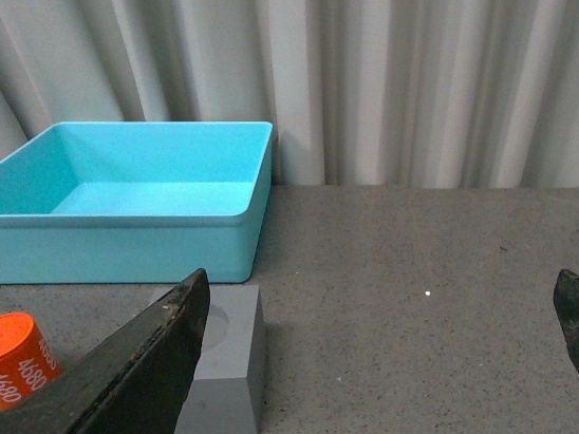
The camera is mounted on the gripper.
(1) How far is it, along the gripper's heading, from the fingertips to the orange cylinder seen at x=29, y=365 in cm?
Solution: I'd say 12.3 cm.
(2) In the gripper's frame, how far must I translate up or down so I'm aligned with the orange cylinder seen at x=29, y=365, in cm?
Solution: It's 19.9 cm down.
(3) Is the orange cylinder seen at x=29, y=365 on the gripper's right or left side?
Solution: That's left.
